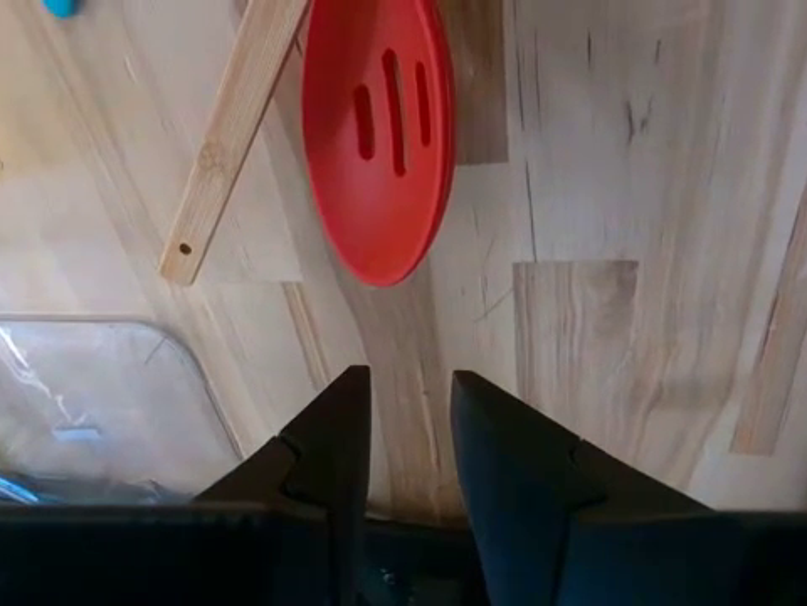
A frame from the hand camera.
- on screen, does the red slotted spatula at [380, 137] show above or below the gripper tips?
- In the picture, the red slotted spatula at [380, 137] is above the gripper tips.
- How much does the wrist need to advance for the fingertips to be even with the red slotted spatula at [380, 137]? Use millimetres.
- Looks like 83 millimetres.
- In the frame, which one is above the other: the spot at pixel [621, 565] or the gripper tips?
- In the frame, the gripper tips are above the spot at pixel [621, 565].
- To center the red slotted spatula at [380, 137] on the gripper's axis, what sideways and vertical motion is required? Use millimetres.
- It's 6 millimetres left and 47 millimetres up in the gripper's frame.
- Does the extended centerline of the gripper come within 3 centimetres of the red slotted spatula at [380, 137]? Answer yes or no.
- No
